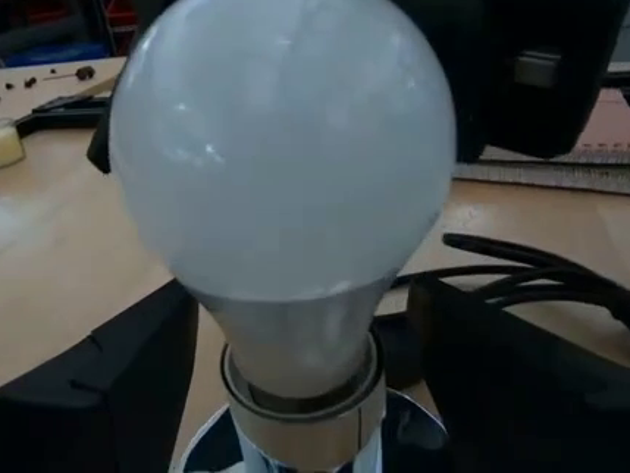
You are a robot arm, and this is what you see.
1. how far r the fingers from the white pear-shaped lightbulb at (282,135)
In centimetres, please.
Measured at the fingertips, my distance to the white pear-shaped lightbulb at (282,135) is 5.6 centimetres.
